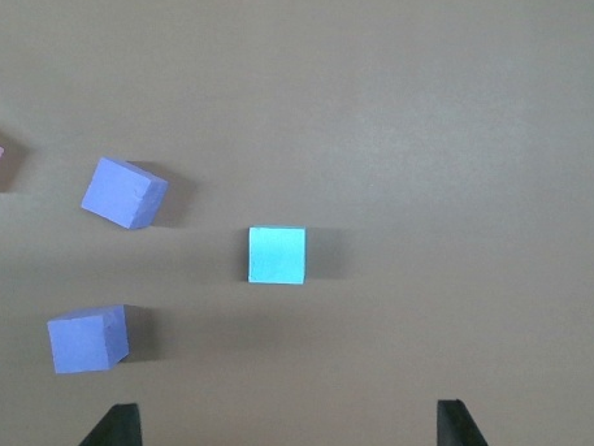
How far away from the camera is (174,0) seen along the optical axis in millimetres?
592

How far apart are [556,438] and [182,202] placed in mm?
532

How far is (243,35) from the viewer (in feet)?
1.932

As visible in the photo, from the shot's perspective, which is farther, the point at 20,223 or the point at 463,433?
the point at 20,223

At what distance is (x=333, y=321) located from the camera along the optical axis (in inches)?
23.50

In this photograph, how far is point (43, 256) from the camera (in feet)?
2.027

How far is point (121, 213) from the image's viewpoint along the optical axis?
0.547 m

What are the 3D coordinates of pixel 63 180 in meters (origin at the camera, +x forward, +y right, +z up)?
(0.612, -0.278, 0.051)

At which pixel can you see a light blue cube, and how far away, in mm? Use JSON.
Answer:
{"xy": [278, 256], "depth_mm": 537}

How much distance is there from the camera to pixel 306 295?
598 millimetres

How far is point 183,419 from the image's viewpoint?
0.615 m

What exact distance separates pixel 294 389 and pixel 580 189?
413 mm

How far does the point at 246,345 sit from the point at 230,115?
273 mm

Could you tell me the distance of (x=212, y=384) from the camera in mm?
611

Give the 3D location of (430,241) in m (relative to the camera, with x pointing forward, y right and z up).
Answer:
(0.585, 0.158, -0.022)

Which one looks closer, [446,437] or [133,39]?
[446,437]

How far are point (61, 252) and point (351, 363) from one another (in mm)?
372

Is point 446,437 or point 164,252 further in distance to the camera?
point 164,252
